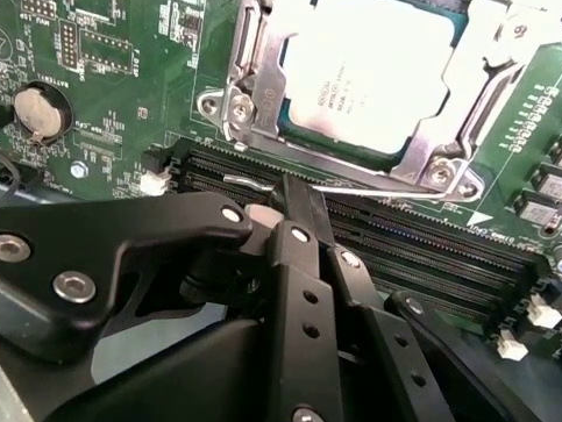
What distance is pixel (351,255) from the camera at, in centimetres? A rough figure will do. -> 13 cm, roughly.
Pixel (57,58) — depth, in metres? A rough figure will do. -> 0.17 m.
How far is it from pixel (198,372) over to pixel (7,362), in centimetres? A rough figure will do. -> That's roughly 3 cm.
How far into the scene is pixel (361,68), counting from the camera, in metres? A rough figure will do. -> It's 0.14 m away.
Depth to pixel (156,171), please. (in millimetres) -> Estimated at 165 mm.
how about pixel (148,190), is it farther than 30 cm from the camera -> No
